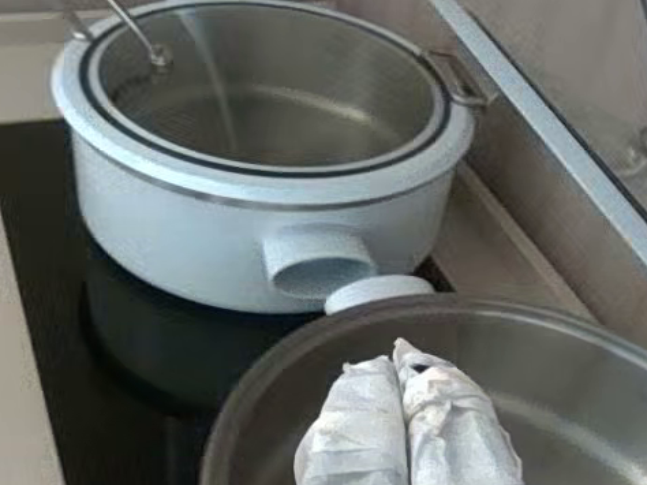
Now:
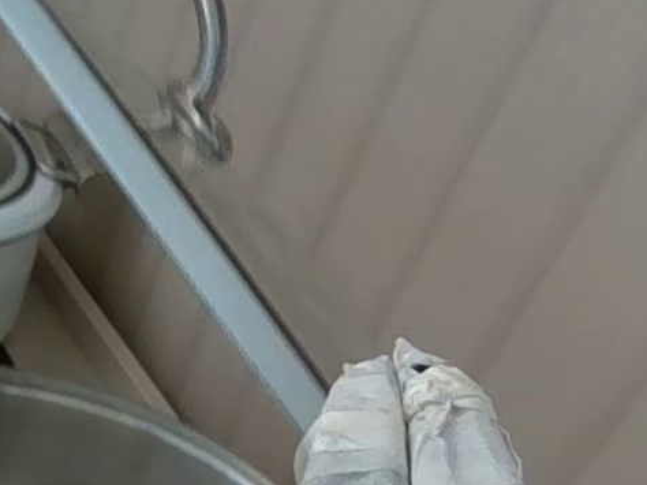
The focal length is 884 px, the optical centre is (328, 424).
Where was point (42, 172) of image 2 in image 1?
[455, 101]
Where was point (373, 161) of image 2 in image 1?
out of view
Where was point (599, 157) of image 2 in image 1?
out of view
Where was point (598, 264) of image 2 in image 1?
out of view
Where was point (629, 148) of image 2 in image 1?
out of view
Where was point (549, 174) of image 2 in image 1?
out of view
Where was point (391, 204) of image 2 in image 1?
out of view
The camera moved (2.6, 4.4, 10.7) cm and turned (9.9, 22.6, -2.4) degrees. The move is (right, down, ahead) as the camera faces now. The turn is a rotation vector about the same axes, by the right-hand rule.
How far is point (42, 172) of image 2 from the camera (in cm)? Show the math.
Match in image 1: (455, 101)
Lens distortion: small
Corrected for the turn = (455, 101) rotated by (-9.9, -22.6, 2.4) degrees = (112, 261)
Parallax in y = 261 - 172 = 89 px
Pixels from centre = 261 - 424 = -163 px
Depth = (focal length × move down - pixels from centre × move ahead) / parallax = (884 × 4.4 - (-163) × 10.7) / 89 = (3889.6 - (-1744.1)) / 89 = 5633.7 / 89 = 63.3 cm
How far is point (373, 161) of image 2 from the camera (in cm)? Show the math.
Match in image 1: out of view, so can't triangulate
Depth by eye ≈ 51.8 cm
